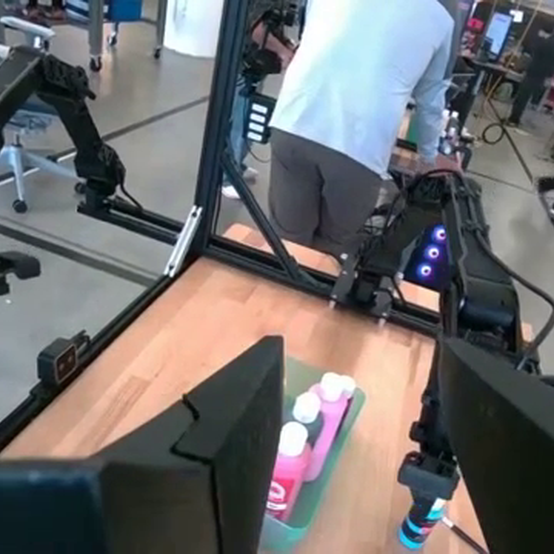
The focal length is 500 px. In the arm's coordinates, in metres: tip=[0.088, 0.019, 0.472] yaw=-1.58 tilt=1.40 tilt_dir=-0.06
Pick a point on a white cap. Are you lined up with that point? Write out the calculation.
White cap: at (294, 436)
Spot straight below the gripper: below the image
Error right in the image ≈ 0.044 m
Error up in the image ≈ 0.270 m
Image right, in the arm's axes = (cos(yaw), sin(yaw)) = (cos(-1.58), sin(-1.58)) = (-0.009, -1.000)
Image up, in the arm's axes = (-sin(yaw), cos(yaw)) = (1.000, -0.009)
Move = error right × image right + error up × image up = 0.044 × (-0.009, -1.000) + 0.270 × (1.000, -0.009) = (0.270, -0.046) m
New position = tip + move = (0.088, 0.019) + (0.270, -0.046) = (0.358, -0.027) m
Distance to move = √(0.270² + (-0.046)²) = 0.274 m
Lined up (within 0.02 m)? 0.274 ≥ 0.02, so no
